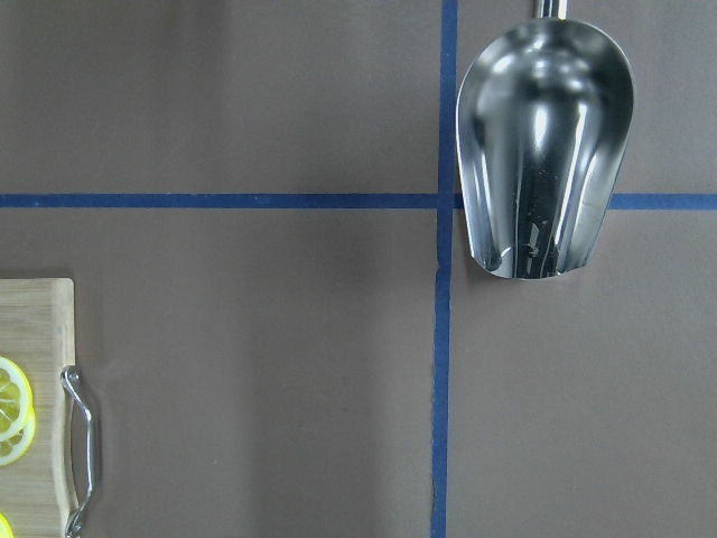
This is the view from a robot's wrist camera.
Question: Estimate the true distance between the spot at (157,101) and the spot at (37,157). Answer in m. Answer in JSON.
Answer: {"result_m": 0.098}

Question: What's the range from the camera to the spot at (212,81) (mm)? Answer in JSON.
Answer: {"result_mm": 355}

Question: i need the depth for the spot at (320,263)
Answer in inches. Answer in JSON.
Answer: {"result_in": 13.7}

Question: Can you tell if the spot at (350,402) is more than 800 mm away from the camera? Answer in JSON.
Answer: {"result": false}

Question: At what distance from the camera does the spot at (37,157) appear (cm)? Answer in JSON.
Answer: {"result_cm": 37.1}

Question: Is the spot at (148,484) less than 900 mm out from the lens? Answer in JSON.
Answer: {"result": true}

